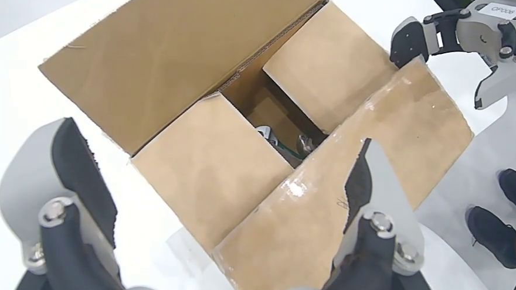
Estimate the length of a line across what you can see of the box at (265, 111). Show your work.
Real size ~ 30.8 cm
Endpoints: (157, 191), (368, 37)
Size in the image = sqrt((368 - 157)**2 + (191 - 37)**2) = 261 px
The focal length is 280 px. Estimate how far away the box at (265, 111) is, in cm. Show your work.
Distance from the camera = focal length * real size / size in the image = 280 * 30.8 / 261 = 33.0 cm
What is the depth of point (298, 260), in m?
0.263
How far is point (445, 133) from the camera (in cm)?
29.8
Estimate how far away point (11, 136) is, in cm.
45.1
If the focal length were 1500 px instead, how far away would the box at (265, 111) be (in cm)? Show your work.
Distance from the camera = focal length * real size / size in the image = 1500 * 30.8 / 261 = 177.0 cm
